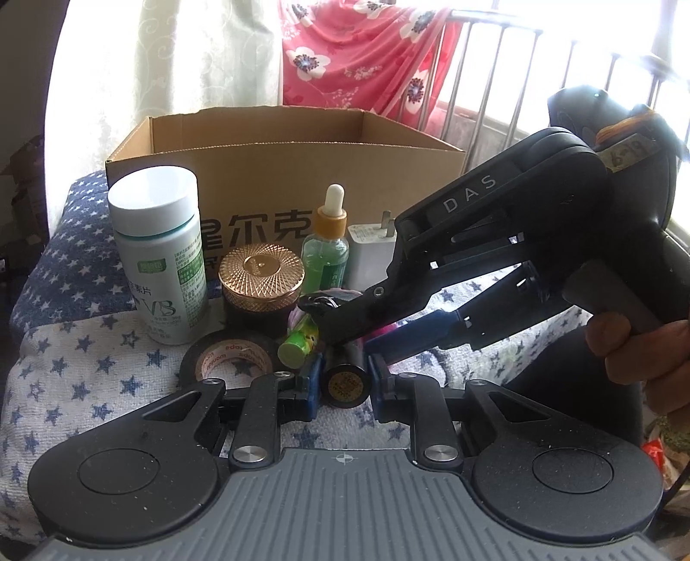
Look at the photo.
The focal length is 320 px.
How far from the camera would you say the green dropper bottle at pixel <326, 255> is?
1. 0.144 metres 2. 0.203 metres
2
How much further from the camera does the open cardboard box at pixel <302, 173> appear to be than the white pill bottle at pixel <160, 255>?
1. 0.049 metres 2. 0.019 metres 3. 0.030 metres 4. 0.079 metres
4
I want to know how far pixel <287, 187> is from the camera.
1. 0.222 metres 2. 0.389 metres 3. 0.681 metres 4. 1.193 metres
1
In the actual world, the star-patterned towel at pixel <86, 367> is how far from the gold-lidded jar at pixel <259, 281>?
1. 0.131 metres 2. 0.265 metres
1
